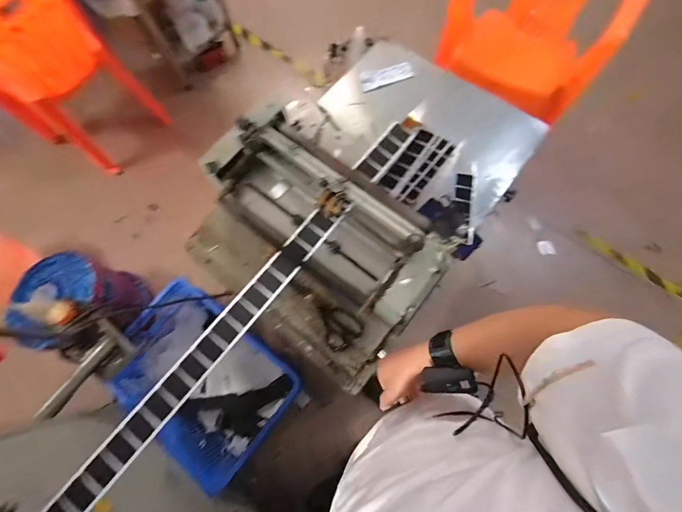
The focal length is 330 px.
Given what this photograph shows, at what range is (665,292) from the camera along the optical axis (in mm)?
1247

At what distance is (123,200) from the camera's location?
1.80 metres

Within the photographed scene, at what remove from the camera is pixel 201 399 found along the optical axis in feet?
4.04

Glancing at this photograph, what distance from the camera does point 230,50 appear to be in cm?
169.1

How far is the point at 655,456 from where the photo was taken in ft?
0.56

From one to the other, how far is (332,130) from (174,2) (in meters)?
1.24

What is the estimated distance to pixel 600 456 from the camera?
7.58 inches

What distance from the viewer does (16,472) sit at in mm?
566

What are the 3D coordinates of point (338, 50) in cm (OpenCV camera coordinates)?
(-1.2, -87.3, 138.3)

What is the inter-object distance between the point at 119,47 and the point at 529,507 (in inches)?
86.54

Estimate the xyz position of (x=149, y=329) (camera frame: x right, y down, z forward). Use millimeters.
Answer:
(-686, 264, 1166)

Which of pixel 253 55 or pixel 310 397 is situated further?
pixel 253 55

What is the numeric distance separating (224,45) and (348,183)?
152.8cm

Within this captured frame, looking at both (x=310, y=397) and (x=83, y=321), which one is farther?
(x=310, y=397)

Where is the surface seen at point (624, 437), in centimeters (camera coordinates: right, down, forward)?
(16.4, 10.5, 18.8)

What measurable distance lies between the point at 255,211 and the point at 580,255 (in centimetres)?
134.0

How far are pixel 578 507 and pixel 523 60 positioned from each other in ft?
4.91

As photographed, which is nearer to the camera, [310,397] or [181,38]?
[310,397]

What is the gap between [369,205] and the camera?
0.62 meters

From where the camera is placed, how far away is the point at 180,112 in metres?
1.90

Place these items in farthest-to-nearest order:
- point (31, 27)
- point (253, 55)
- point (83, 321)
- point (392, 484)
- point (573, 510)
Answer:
point (253, 55)
point (31, 27)
point (83, 321)
point (392, 484)
point (573, 510)

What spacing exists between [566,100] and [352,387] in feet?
4.23

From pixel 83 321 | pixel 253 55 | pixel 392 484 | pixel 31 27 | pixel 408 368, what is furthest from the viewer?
pixel 253 55
